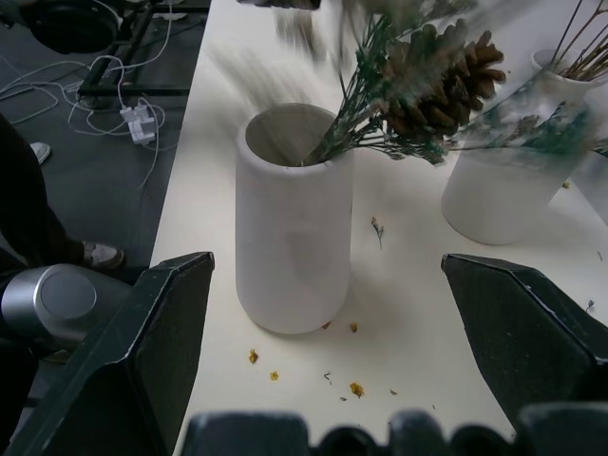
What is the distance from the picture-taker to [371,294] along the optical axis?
0.899ft

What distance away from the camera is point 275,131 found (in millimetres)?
191

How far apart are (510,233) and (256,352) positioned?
21.9 centimetres

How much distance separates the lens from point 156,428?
0.063 m

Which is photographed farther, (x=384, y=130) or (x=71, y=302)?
(x=71, y=302)

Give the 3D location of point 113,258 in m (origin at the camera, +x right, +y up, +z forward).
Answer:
(-0.573, -0.097, 1.157)

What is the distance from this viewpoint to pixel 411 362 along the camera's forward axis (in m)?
0.244

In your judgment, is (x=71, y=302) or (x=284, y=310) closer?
(x=284, y=310)

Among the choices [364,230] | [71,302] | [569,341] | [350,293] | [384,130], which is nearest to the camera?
[569,341]

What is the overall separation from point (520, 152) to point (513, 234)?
0.287ft

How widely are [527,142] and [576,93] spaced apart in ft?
0.122

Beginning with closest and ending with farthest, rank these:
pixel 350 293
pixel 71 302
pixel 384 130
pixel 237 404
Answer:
pixel 384 130
pixel 237 404
pixel 350 293
pixel 71 302

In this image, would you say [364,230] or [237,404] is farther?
[364,230]

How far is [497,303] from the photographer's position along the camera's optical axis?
7.9 centimetres

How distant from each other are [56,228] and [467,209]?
104.7 centimetres

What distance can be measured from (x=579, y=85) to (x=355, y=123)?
161 mm

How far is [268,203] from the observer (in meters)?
0.176

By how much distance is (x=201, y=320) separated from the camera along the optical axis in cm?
9.2

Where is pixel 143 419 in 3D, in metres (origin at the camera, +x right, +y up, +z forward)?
(-0.025, -0.031, 0.061)

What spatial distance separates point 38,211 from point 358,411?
96.8 centimetres

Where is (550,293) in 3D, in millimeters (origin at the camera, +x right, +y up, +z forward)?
(47, -12, 69)

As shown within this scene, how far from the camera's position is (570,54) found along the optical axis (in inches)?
9.01

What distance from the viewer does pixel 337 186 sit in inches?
6.63
